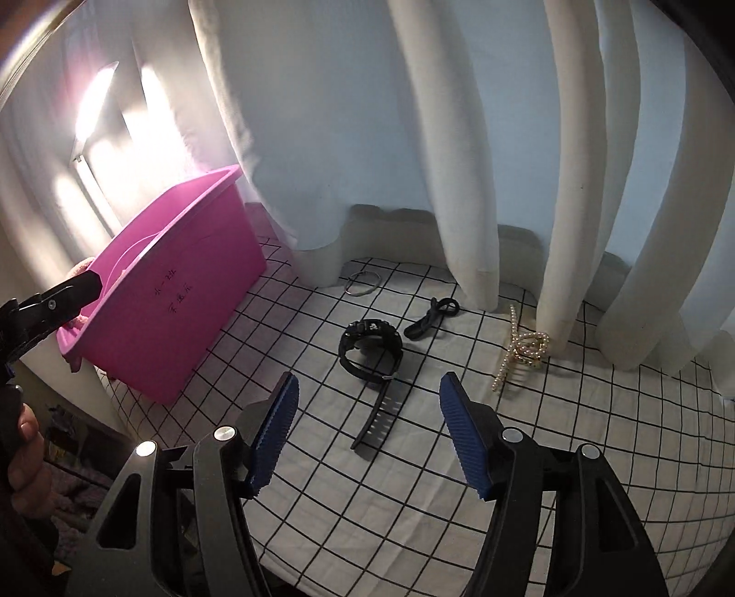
> From the camera, how far is point column 153, row 399?
Options: 0.301 meters | 0.465 meters
0.301 meters
> Point column 567, row 119 — depth?
Options: 0.113 meters | 0.065 meters
0.113 meters
> Compute the depth of point column 485, row 399 in camera coordinates.
Options: 0.143 meters | 0.265 meters
0.265 meters
> What distance is point column 526, row 475 from the camera at?
Options: 0.031 meters | 0.056 meters
0.056 meters
